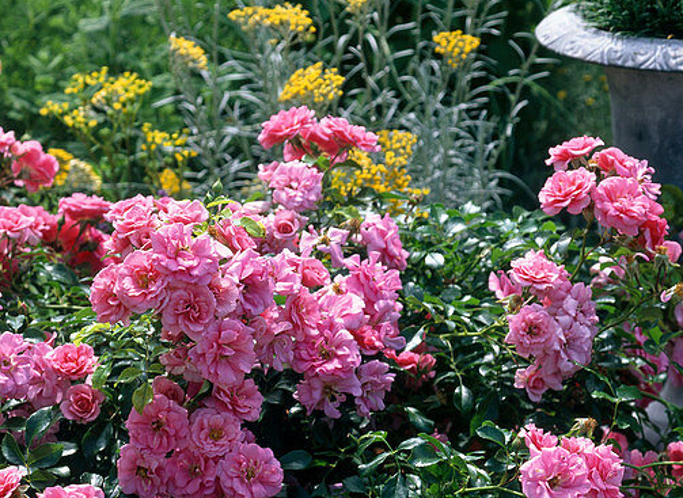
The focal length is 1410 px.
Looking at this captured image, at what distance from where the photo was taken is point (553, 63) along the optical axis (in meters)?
5.48

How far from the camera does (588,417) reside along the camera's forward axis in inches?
136

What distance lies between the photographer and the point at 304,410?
3.24 metres

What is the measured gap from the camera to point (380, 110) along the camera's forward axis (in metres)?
5.12

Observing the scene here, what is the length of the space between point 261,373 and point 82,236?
0.70 meters

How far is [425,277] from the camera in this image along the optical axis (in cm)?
363

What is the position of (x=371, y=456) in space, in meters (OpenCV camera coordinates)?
(0.07, 0.47, 3.21)

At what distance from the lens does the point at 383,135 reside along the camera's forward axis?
4.06m

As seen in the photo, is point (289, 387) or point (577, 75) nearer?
point (289, 387)

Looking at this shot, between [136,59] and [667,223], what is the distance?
2188 mm

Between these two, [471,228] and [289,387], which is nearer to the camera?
[289,387]

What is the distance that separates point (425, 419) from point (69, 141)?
233cm

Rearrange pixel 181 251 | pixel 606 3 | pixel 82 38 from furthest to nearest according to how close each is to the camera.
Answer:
pixel 82 38 > pixel 606 3 > pixel 181 251

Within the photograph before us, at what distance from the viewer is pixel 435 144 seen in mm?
4604

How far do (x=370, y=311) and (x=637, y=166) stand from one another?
783 mm

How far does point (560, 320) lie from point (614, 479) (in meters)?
0.39

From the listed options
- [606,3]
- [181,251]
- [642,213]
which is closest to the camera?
[181,251]

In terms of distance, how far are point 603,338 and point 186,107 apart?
179 cm

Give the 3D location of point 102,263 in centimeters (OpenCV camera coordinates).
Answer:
(-61, 4, 360)

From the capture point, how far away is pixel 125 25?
5.21 metres

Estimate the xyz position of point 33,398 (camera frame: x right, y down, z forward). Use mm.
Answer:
(-662, 320, 2977)

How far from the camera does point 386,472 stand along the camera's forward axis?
3154 millimetres
